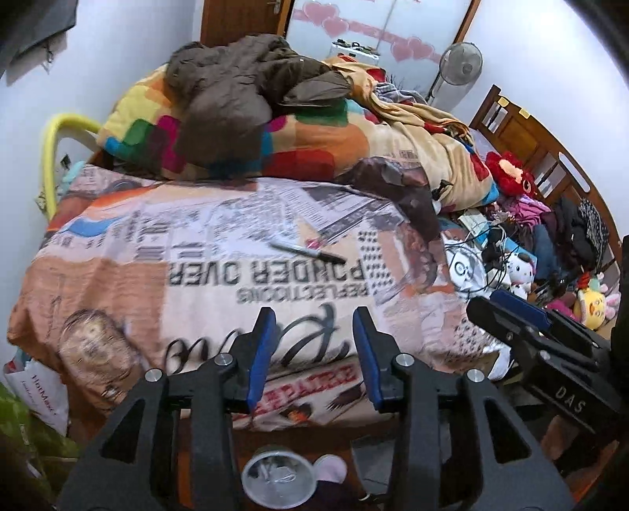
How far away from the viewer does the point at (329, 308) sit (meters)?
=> 0.368 meters
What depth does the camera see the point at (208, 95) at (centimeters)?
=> 36.2 centimeters
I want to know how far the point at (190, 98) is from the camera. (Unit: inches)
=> 16.0 inches
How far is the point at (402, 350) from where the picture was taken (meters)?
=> 0.353 meters
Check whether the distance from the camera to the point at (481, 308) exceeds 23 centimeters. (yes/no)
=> No
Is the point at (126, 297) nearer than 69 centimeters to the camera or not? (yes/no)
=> Yes
